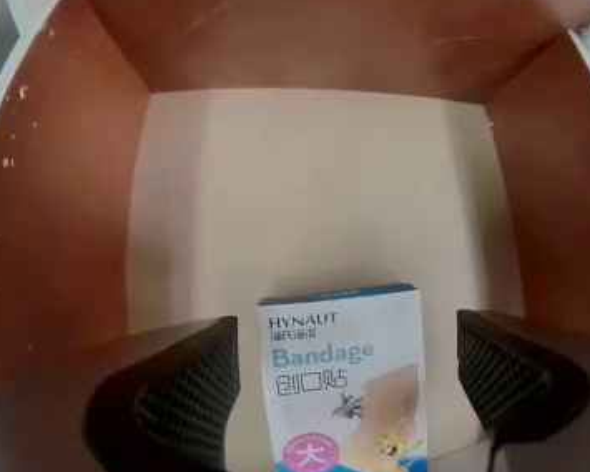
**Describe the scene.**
A gripper with two dark, textured fingers is reaching into an open container with reddish-brown sides and a pale beige bottom. A white and blue bandage box with cartoon pictures on it is between the fingers. The rest of the container looks empty.

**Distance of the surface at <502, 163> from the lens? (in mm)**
Roughly 145 mm.

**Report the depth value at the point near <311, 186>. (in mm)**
Around 152 mm.

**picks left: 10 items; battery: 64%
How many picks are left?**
10 items

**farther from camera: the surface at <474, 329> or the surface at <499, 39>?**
The surface at <499, 39>, by depth.

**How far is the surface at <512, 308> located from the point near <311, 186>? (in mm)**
About 168 mm.

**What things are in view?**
A bandage box, two dark gripper fingers and a reddish-brown container with a beige bottom.

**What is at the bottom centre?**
A box of bandages

